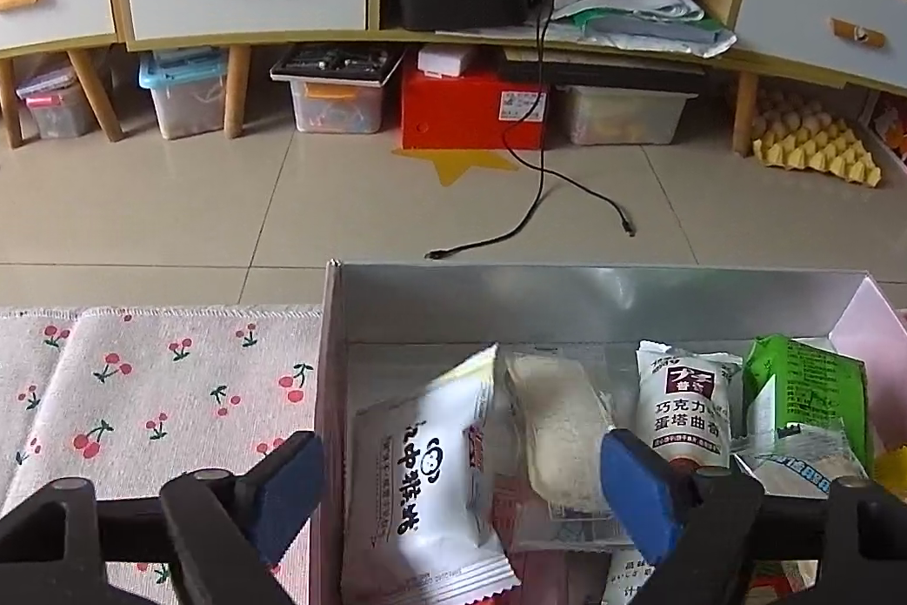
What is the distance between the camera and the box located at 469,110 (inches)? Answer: 37.2 in
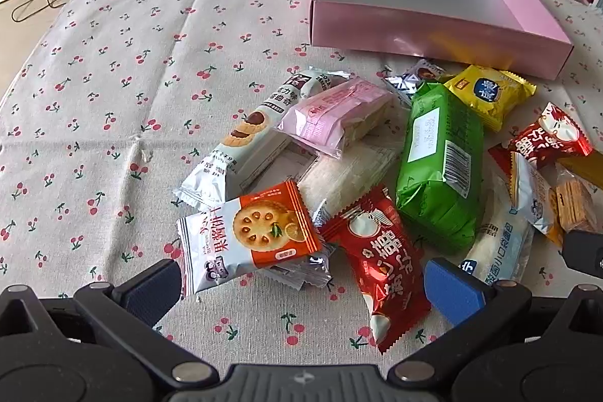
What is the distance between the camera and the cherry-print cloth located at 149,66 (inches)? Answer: 12.3 in
